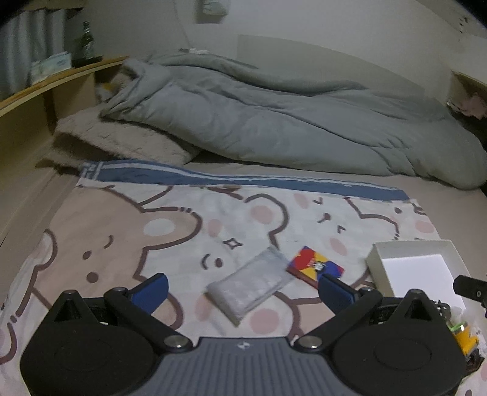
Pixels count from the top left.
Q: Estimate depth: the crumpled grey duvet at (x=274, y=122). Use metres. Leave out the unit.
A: 0.66
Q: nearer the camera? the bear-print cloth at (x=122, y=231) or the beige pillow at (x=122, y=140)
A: bear-print cloth
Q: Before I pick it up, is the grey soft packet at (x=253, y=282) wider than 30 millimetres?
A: yes
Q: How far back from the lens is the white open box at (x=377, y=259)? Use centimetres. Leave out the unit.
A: 36
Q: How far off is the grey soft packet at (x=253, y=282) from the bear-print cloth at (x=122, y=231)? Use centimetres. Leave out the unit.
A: 28
